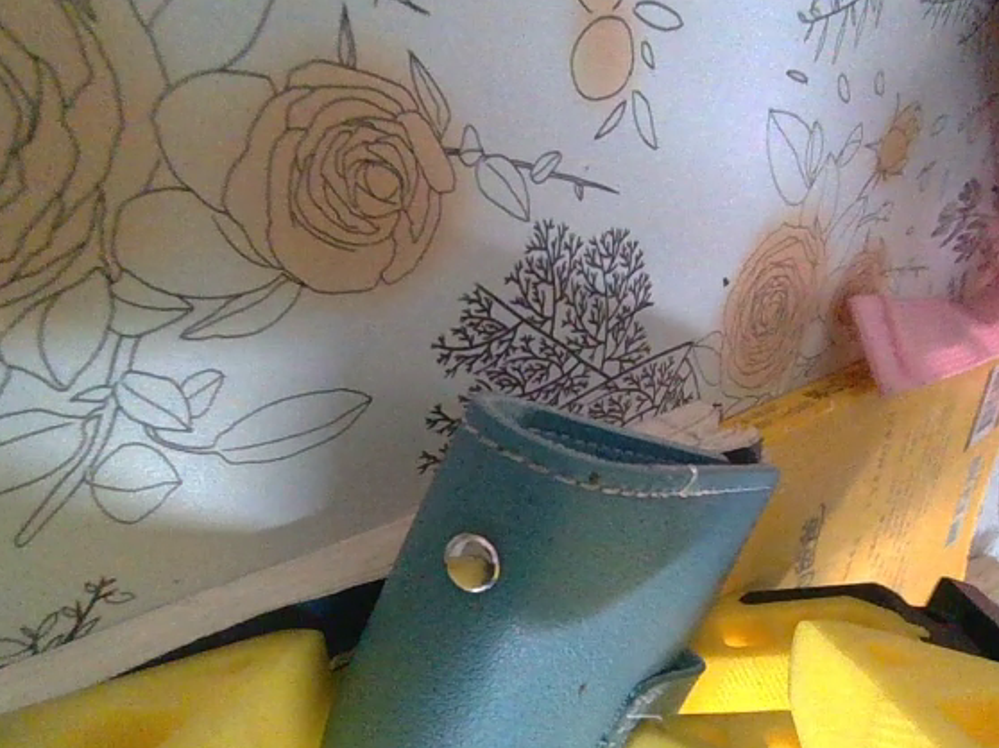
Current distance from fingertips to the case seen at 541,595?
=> 0.014 m.
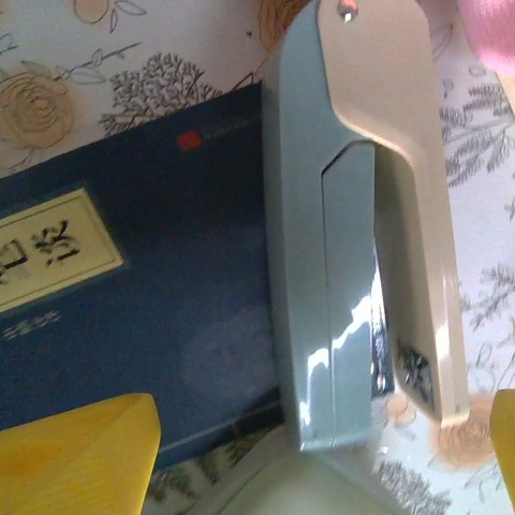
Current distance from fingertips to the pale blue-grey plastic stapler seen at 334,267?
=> 0.049 m.
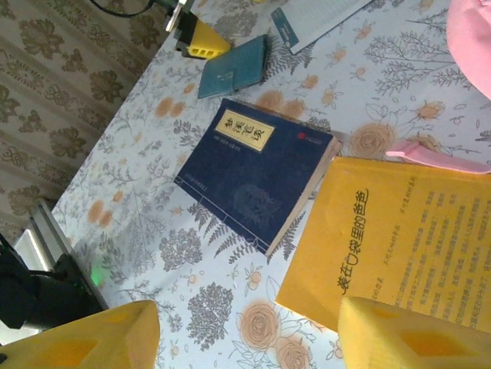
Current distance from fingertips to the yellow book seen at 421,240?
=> 0.187 m.
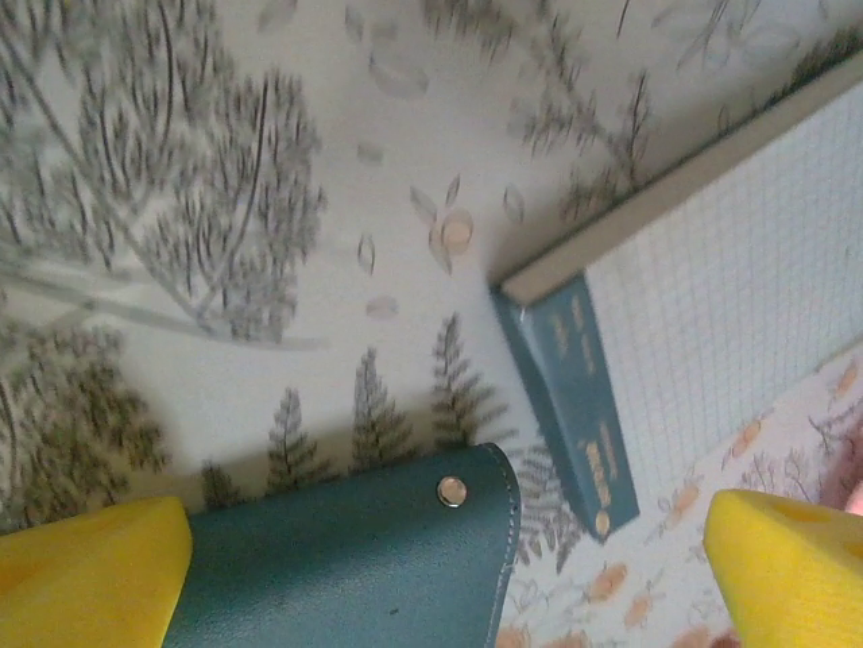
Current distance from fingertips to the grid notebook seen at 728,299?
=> 0.096 m.
